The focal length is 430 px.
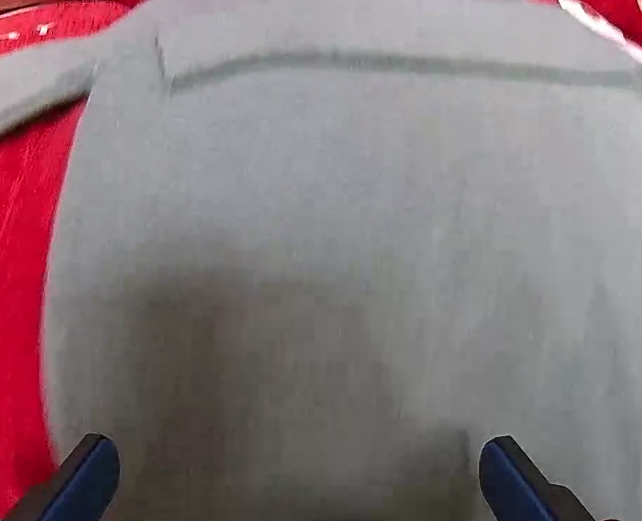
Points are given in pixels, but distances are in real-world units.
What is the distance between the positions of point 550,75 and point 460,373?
212 mm

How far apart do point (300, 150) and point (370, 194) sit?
3.4cm

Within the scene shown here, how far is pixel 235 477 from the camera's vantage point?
109 mm

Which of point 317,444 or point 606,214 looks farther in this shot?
point 606,214

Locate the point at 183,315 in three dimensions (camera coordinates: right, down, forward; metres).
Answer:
(-0.043, 0.017, 0.131)

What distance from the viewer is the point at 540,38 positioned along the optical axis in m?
0.252

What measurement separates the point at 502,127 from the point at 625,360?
0.120 m

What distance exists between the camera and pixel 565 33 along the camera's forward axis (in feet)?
0.874

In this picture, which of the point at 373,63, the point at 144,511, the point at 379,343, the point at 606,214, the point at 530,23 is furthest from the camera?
the point at 530,23

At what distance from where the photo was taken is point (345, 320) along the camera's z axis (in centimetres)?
13.5

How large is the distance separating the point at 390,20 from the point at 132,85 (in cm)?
15.0

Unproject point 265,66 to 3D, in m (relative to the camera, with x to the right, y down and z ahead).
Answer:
(-0.026, -0.098, 0.201)

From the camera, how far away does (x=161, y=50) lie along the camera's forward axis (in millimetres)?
205

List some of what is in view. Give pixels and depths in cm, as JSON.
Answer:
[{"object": "grey garment", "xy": [396, 271], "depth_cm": 14.4}]

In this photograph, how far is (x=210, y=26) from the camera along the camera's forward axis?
8.36 inches

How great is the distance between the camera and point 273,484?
109 mm

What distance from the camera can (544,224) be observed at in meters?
0.160

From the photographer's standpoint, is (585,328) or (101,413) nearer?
(101,413)
